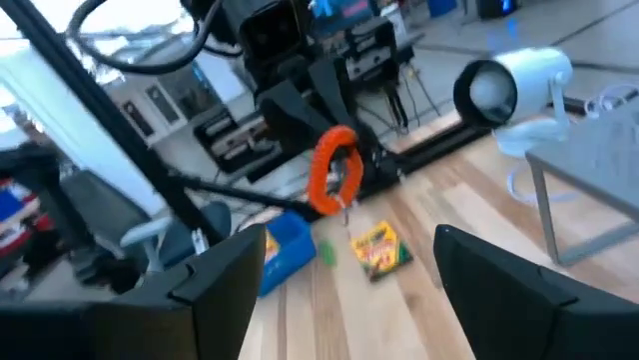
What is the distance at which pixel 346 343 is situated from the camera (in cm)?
41.2

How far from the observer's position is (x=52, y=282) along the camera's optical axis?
3.270 m

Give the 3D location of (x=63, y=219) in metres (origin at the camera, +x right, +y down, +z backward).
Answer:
(-0.542, 0.081, -0.678)

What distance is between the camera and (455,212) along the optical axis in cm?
51.0

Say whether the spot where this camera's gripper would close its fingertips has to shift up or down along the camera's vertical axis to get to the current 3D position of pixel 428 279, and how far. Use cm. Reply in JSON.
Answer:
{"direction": "down", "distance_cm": 11.3}

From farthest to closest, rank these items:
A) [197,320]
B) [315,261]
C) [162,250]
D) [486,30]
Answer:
1. [486,30]
2. [162,250]
3. [315,261]
4. [197,320]

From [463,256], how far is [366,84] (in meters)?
0.240

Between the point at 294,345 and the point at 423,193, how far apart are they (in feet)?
1.104

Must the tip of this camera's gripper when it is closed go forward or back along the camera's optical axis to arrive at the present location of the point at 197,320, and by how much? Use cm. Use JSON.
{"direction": "back", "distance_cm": 4.8}

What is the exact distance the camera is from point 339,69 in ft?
0.824

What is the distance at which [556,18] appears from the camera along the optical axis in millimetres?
3309

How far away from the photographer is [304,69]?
25.7 centimetres

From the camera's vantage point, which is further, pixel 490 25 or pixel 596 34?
pixel 490 25

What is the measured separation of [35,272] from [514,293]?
4.458 metres

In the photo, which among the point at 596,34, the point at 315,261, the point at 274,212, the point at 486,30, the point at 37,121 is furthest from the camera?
the point at 486,30

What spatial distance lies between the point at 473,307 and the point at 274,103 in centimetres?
19.5

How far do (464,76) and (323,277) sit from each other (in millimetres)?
397

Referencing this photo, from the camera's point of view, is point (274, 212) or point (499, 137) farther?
point (274, 212)

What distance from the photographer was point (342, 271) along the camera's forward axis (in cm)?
52.5

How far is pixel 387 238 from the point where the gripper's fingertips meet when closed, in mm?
431

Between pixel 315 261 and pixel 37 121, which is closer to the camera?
pixel 315 261

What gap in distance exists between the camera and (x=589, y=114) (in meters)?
0.473

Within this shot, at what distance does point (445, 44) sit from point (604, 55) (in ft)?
7.106

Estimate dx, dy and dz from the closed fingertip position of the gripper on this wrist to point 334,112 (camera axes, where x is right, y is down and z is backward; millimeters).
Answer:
(0, -68, -124)

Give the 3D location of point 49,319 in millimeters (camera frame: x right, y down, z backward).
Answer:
(-29, 15, -35)

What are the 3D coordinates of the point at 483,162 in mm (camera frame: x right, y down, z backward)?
(295, -34, -580)

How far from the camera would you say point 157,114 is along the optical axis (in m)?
4.644
